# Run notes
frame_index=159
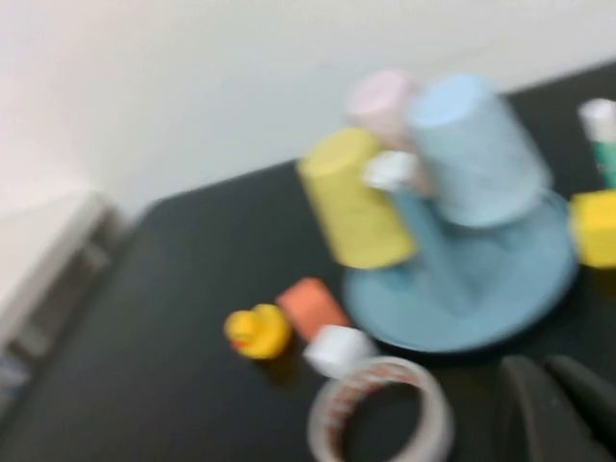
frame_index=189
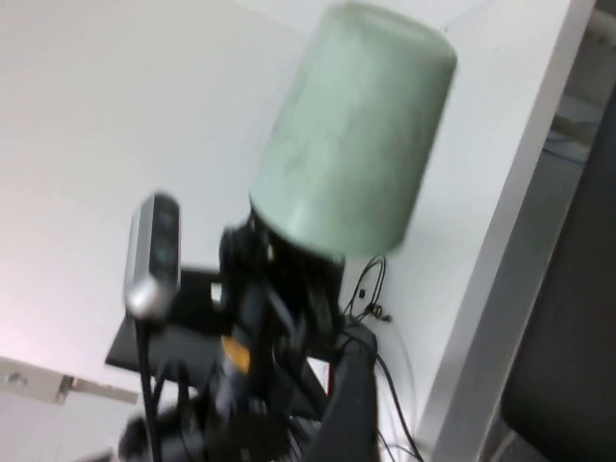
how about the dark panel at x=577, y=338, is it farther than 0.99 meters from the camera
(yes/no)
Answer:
No.
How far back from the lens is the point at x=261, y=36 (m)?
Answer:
The camera is 1.264 meters from the point at x=261, y=36.
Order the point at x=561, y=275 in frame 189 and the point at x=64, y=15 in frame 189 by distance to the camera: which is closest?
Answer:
The point at x=561, y=275 in frame 189 is nearer the lens.
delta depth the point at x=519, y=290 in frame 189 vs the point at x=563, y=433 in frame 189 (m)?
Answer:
That's about 0.201 meters.
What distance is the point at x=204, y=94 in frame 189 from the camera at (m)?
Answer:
I'd estimate 1.259 meters.
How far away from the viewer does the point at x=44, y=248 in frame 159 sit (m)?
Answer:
Roughly 0.803 meters.
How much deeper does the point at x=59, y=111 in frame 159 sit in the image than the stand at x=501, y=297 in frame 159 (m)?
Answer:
The point at x=59, y=111 in frame 159 is farther by 0.376 meters.
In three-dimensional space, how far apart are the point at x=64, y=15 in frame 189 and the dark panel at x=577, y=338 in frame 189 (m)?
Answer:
Close to 1.109 meters.
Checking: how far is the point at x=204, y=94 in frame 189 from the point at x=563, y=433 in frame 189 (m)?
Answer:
Approximately 0.970 meters.
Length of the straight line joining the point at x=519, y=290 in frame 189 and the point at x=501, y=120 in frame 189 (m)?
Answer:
roughly 0.227 meters
